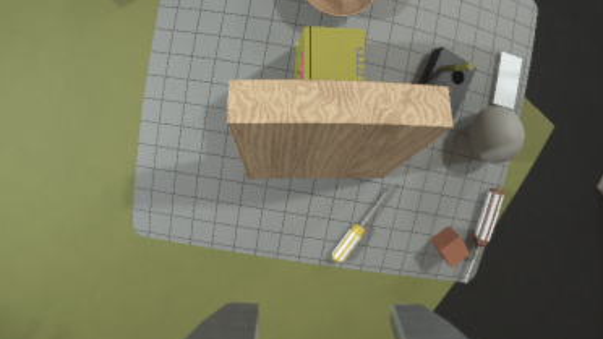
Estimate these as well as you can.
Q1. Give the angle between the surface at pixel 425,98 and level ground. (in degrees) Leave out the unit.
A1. 23

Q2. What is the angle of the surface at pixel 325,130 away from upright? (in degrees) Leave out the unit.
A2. 24

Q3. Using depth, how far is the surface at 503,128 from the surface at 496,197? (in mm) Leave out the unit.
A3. 102

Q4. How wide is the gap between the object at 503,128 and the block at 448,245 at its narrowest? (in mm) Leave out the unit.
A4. 95

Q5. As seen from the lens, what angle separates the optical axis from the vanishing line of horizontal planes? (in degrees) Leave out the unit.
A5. 78

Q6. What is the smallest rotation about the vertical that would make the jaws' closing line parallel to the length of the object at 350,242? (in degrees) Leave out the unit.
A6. 58

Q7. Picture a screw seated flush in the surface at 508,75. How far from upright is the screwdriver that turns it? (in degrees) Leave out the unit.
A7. 1

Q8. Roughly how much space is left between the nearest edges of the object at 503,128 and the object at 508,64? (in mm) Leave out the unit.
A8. 12

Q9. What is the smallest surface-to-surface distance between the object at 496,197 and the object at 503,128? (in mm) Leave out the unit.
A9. 42

